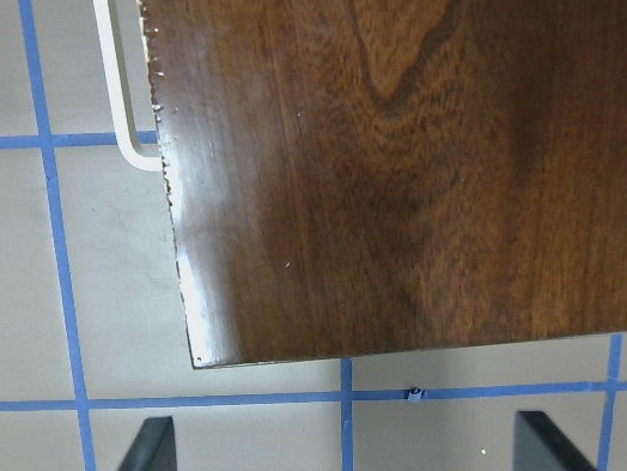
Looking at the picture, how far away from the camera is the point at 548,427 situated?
0.130 metres

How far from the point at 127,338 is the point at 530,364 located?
36.5 cm

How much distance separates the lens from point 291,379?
0.515 metres

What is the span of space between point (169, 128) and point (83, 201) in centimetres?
26.5

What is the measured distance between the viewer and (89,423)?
526 mm

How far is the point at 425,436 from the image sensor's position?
0.532 meters

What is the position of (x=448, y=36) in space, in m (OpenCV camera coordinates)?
(0.056, -0.083, 0.233)

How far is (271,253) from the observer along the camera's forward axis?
0.255 metres

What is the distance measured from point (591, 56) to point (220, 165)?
0.544ft

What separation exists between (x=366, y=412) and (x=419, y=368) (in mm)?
65

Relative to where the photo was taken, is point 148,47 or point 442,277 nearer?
point 148,47

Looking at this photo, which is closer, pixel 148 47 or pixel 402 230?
pixel 148 47

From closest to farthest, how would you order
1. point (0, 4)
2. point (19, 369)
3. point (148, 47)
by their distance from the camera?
point (148, 47) → point (0, 4) → point (19, 369)

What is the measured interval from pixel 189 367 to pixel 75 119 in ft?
0.779

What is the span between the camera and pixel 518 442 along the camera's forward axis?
138 mm

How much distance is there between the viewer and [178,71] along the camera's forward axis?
0.766 ft

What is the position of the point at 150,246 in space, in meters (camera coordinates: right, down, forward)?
(-0.140, 0.009, 0.479)

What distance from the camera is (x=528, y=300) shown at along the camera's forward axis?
264 millimetres

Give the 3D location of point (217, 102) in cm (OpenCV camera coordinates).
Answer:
(-4.1, -5.7, 23.7)

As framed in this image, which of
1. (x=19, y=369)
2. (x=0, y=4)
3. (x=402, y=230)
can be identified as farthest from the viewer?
(x=19, y=369)

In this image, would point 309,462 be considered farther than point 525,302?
Yes

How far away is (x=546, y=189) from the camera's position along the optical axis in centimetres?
25.2

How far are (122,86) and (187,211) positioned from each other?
96 mm
